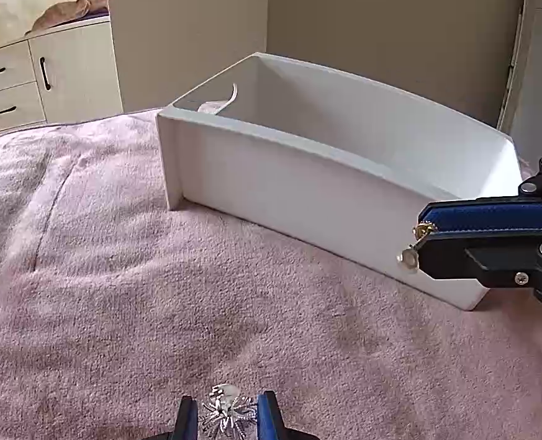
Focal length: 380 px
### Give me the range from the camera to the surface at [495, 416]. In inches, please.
Around 8.3 in

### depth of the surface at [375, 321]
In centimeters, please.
Around 26.6 cm

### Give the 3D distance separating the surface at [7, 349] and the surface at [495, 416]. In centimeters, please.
Around 36.1 cm

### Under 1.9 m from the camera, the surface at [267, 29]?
Yes

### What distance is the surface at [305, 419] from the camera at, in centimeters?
Around 21.2 cm

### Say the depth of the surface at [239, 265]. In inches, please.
Around 11.5 in

